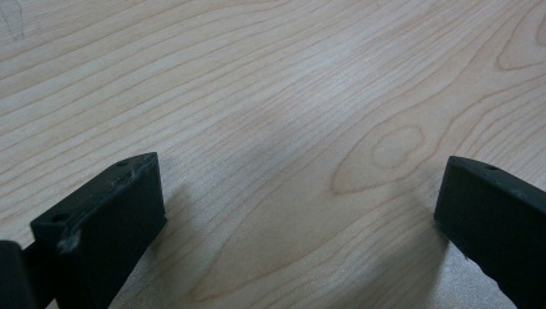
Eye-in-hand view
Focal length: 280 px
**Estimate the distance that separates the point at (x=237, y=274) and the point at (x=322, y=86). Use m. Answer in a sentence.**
It comes to 0.081 m.

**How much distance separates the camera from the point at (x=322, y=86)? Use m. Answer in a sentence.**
The camera is 0.119 m from the point at (x=322, y=86).

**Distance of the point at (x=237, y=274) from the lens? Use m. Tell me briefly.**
Roughly 0.089 m from the viewpoint.

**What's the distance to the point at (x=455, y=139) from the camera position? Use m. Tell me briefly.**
0.109 m from the camera.

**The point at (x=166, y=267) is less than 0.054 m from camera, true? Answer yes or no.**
no

